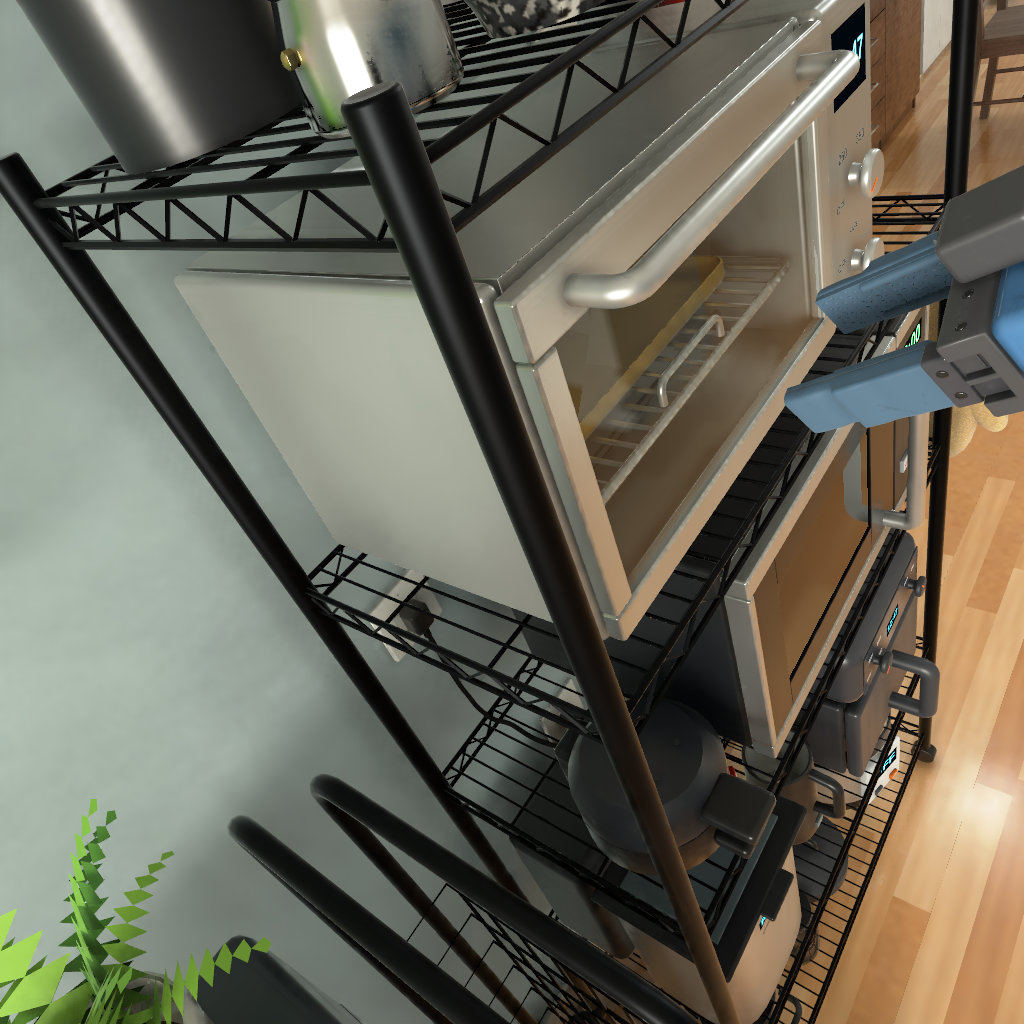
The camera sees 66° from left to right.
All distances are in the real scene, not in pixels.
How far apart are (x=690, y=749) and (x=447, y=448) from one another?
1.398 feet

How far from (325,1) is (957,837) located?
67.04 inches

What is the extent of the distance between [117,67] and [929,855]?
1.71 meters

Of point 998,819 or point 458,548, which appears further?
point 998,819

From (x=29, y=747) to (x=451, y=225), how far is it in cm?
55.3

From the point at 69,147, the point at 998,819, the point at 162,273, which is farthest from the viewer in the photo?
the point at 998,819

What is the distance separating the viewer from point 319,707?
32.60 inches

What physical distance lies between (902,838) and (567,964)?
131.7 centimetres

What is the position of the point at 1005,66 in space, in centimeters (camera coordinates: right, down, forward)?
(257.8, -232.7, 408.6)

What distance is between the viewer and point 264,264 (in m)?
0.49

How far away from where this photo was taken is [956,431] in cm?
110.0

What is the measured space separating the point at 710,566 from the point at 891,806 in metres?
1.20

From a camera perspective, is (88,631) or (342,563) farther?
(342,563)

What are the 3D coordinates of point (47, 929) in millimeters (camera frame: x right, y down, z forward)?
(-385, 346, 648)

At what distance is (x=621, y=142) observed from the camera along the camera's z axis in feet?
1.50

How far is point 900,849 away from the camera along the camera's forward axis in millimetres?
1499

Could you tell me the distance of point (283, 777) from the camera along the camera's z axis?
81.0cm

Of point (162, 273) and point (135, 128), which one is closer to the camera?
point (135, 128)

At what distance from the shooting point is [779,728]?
2.630 ft

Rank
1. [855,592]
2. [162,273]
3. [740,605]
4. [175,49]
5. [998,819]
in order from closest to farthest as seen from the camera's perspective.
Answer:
[175,49] < [162,273] < [740,605] < [855,592] < [998,819]

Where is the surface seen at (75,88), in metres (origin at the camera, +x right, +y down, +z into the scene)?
(-0.230, -0.223, 0.412)

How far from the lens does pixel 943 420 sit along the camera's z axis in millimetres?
1057

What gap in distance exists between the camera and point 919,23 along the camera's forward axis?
3.79 meters
